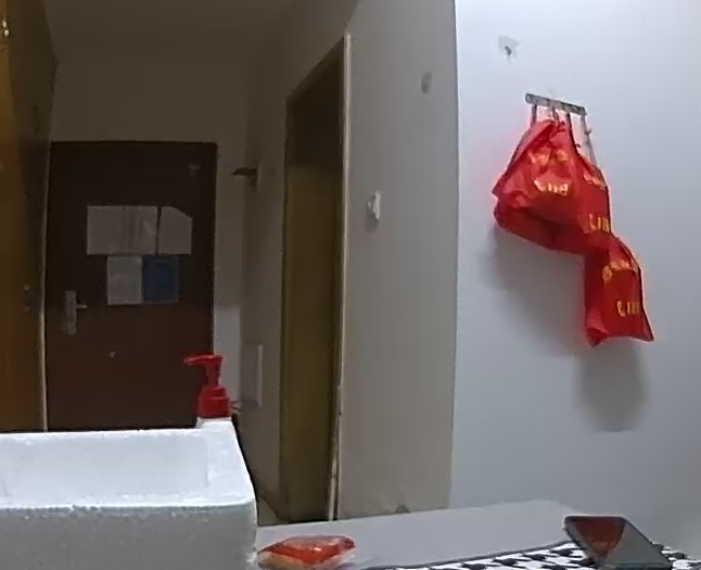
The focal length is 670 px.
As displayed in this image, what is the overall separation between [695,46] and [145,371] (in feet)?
11.05

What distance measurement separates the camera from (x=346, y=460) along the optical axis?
7.531ft

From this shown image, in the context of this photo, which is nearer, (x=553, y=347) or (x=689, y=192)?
(x=553, y=347)

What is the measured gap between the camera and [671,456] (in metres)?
1.87

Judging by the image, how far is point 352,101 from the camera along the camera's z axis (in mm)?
2386

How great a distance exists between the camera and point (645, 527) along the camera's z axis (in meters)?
1.82

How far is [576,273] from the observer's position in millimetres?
1752

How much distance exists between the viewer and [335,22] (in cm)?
259.1

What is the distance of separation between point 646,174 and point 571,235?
0.44 meters

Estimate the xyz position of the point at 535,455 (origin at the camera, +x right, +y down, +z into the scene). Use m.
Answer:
(0.495, 0.437, 1.685)

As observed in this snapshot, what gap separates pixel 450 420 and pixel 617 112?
104.8cm

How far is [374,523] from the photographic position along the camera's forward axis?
0.71 m

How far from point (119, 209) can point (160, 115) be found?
0.65 meters

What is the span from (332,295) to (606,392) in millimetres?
1444

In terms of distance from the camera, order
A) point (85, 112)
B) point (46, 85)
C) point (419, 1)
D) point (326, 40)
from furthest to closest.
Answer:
1. point (85, 112)
2. point (46, 85)
3. point (326, 40)
4. point (419, 1)

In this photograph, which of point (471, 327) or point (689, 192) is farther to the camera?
point (689, 192)

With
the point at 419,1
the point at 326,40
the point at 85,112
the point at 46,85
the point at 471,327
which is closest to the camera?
the point at 471,327

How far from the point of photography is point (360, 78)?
7.632ft

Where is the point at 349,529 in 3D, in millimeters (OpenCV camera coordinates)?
(0, 264, 693)

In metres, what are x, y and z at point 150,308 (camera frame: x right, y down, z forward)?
(-1.206, 0.119, 3.937)

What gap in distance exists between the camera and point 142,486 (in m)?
0.38

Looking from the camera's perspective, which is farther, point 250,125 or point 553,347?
point 250,125

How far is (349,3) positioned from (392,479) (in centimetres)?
175.8
